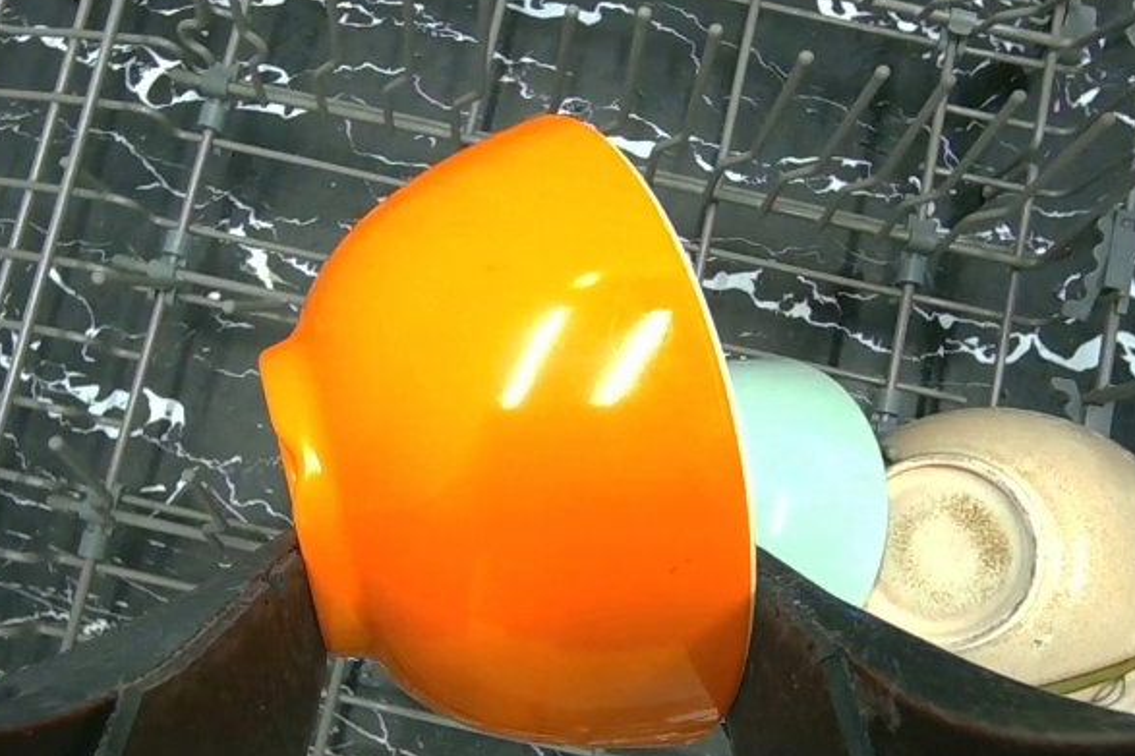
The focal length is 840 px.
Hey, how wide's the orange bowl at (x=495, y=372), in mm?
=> Around 62 mm, I'd say.
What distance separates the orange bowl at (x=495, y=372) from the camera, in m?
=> 0.107 m.
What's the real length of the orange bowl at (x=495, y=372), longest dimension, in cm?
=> 9.1 cm, roughly.
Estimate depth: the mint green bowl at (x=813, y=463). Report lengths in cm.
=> Roughly 25.3 cm.
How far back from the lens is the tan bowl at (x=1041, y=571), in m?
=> Roughly 0.228 m.
